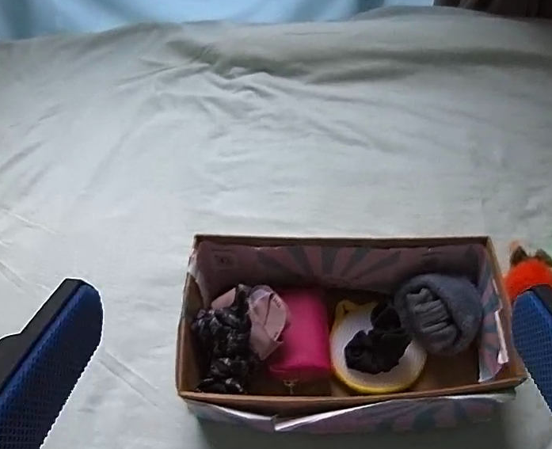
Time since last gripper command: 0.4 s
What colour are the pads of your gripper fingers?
Dark blue

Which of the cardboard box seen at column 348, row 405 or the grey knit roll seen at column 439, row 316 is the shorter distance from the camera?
The cardboard box.

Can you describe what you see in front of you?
An open cardboard box holding scrunchies and other small soft items sits on a pale, wrinkled cloth between two blue gripper fingers.

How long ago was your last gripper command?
0.4 s

